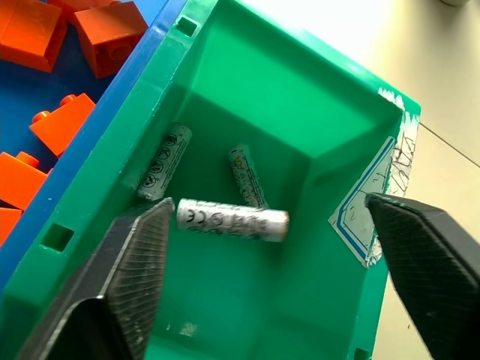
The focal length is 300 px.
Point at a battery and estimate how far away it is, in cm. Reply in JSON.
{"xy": [204, 217], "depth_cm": 13.2}
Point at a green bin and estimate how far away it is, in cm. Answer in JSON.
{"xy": [232, 74], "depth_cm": 16.8}
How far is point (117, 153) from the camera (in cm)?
9.6
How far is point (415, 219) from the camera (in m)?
0.071
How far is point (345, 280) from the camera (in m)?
0.133
